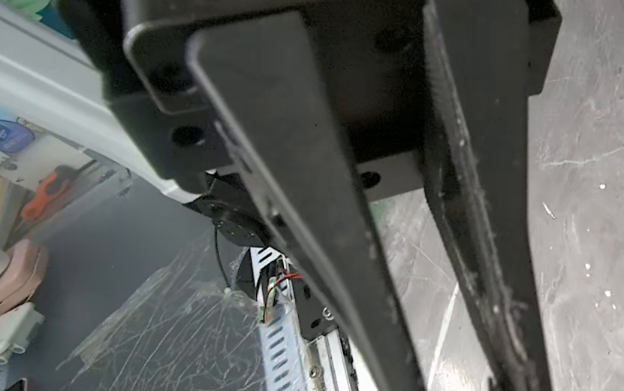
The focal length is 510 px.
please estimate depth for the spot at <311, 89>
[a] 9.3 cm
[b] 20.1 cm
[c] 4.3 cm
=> a
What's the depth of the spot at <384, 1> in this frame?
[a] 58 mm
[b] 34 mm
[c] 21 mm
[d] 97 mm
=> d
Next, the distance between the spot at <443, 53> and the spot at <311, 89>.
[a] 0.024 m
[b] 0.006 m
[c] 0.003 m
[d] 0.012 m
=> a
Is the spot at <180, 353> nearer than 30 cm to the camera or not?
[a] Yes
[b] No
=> b
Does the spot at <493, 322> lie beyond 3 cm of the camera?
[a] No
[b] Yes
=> b
